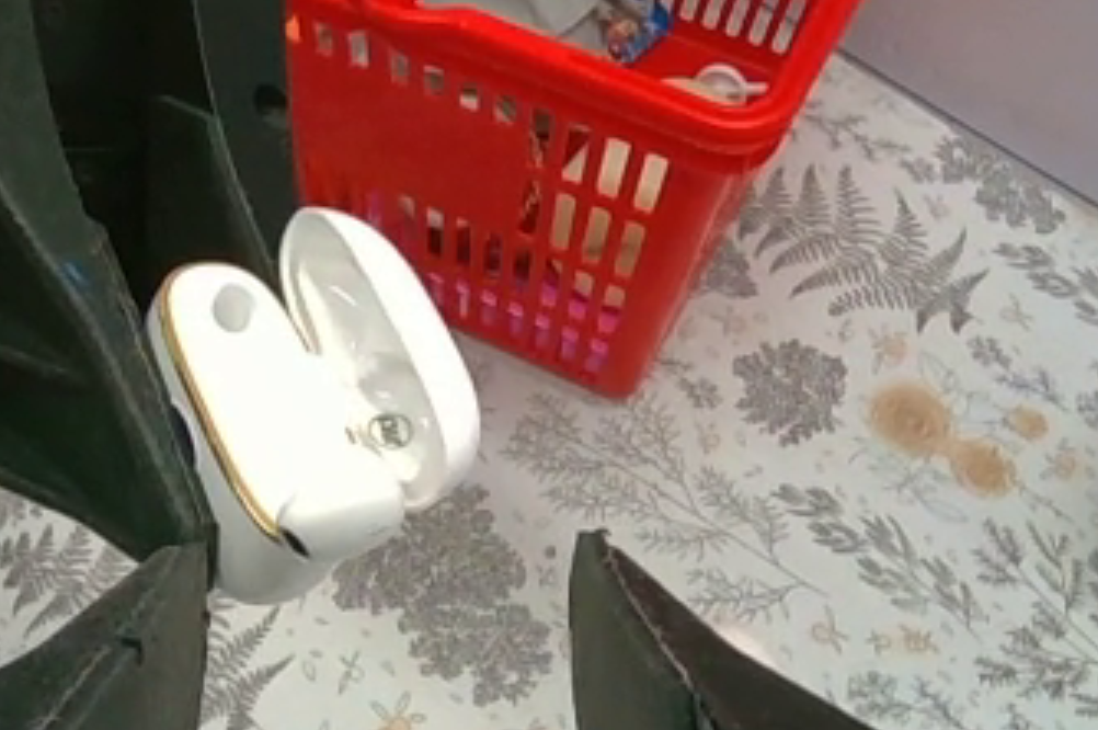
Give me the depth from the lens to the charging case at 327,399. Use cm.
20.5 cm

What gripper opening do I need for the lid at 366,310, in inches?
0.7 in

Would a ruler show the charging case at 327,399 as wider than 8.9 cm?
no

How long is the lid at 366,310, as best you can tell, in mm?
51 mm

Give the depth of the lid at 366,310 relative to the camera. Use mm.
204 mm

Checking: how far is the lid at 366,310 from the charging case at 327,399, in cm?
1.5 cm

